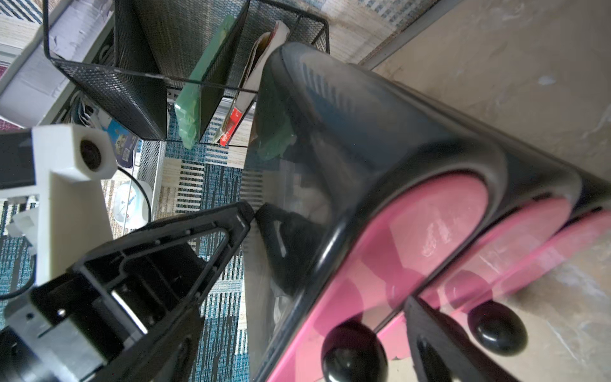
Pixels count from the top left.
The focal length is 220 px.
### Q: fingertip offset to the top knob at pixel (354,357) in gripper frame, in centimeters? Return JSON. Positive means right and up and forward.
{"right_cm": 2.3, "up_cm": -1.7, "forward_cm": -0.8}

